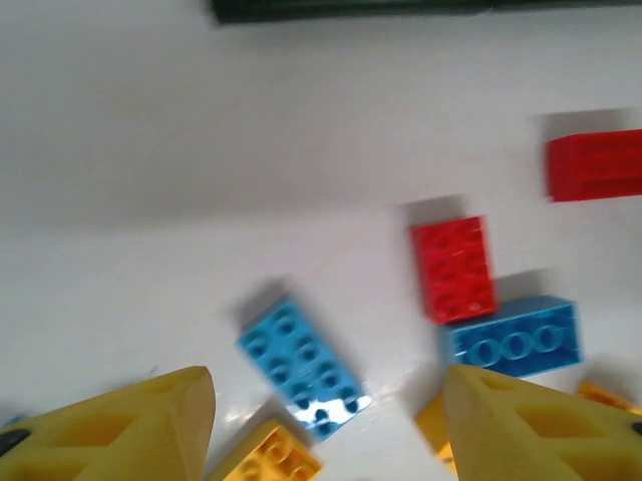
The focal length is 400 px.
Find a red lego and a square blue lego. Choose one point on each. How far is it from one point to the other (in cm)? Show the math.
Red lego: pixel (457, 293), depth ≈ 18.6 cm
Square blue lego: pixel (324, 396), depth ≈ 18.2 cm
Gap in the image plane ≈ 7.9 cm
Depth gap = 18.6 − 18.2 = 0.4 cm
Distance = √(gap in the image plane² + depth gap²) = √(7.9² + 0.4²) = 7.9 cm
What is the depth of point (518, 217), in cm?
20.8
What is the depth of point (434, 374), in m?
0.208
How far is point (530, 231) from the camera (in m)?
0.209
